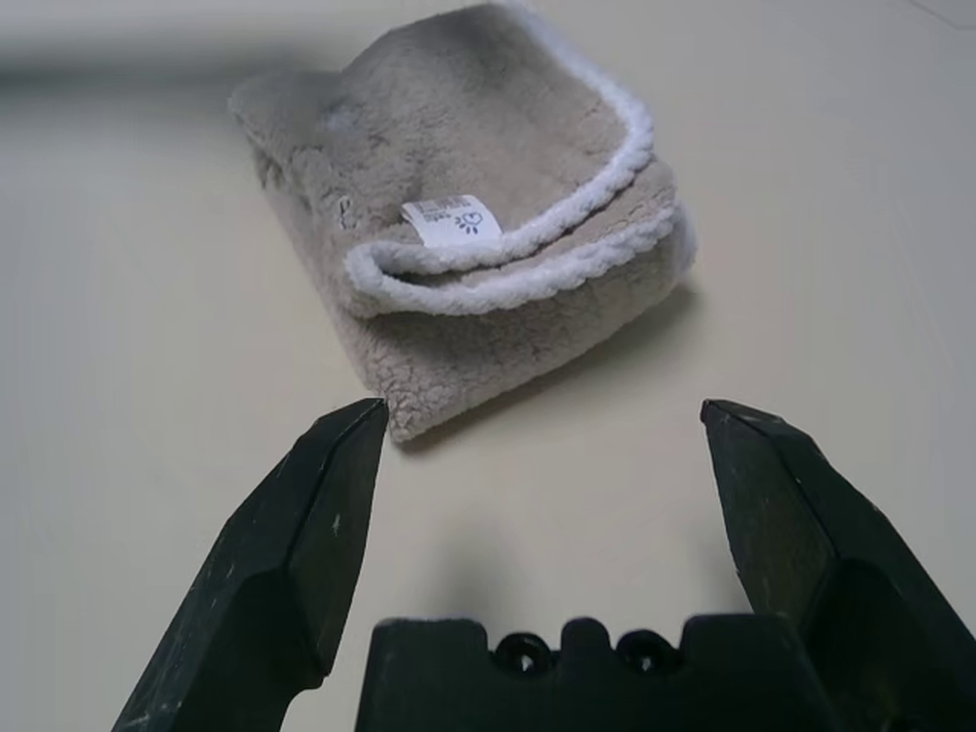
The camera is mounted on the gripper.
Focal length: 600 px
Q: so where's the small white label relative to the camera? x, y, z please, in centimeters, axes x right, y up, z backward.
A: (-0.8, 4.6, -18.9)
